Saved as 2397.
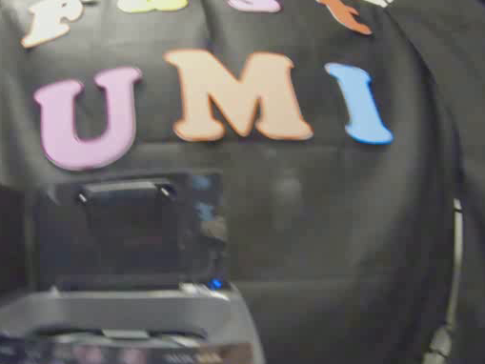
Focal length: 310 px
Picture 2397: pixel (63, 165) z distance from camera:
71.6 cm
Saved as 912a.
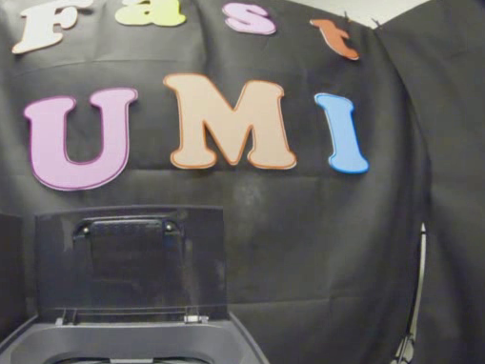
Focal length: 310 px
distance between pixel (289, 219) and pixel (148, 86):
54.6 cm
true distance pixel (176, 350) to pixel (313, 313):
50.0 cm
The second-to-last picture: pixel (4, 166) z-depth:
69.3 cm
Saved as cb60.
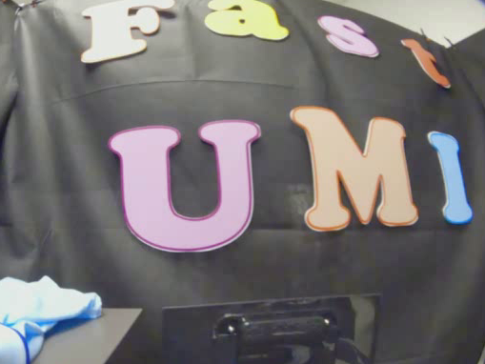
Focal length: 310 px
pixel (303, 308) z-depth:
42.1 cm
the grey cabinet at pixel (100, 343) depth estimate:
23.0 cm
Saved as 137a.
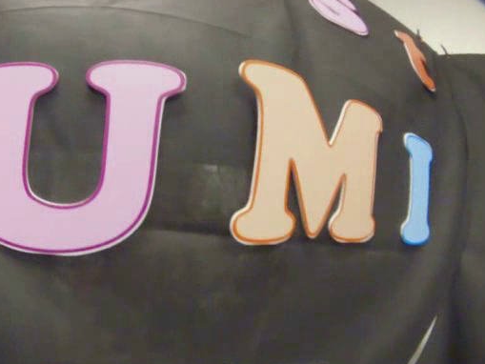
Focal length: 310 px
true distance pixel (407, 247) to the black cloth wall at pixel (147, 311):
57.0 cm
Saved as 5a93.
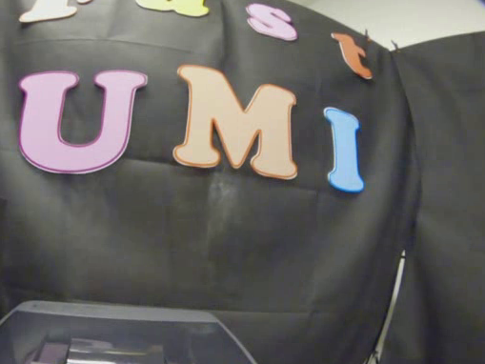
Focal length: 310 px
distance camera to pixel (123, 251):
44.1 cm
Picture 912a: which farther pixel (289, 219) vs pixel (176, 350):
Pixel (289, 219)
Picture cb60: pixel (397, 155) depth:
72.8 cm
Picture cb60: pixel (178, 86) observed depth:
69.5 cm
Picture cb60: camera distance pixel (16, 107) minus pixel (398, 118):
-15.4 cm
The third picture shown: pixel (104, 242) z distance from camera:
60.0 cm
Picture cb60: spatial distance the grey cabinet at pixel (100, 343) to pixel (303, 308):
29.8 cm
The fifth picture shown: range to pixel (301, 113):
60.4 cm
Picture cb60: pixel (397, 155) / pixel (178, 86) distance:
55.1 cm
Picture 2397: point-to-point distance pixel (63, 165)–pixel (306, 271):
68.2 cm
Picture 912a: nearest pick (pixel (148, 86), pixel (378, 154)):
Pixel (148, 86)
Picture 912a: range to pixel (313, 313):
79.1 cm
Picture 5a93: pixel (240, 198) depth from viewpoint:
52.2 cm
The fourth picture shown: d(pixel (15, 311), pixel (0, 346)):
8.2 cm
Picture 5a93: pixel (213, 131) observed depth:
53.3 cm
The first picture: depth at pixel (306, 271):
71.5 cm
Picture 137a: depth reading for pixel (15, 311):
31.8 cm
